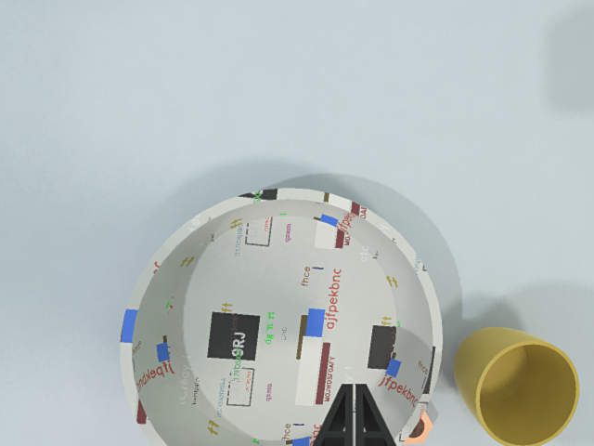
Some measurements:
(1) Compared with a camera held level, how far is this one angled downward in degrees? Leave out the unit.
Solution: 83
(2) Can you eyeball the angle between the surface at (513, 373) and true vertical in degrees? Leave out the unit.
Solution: 90
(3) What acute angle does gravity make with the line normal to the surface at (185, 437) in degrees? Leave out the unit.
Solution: 75
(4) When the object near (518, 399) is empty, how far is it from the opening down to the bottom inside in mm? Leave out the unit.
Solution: 32
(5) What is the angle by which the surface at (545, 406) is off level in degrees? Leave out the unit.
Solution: 85
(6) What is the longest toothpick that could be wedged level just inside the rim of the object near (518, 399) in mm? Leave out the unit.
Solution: 44
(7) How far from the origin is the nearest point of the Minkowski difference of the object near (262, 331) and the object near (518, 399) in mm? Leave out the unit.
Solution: 16
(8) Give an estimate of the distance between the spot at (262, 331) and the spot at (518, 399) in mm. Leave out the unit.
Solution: 128
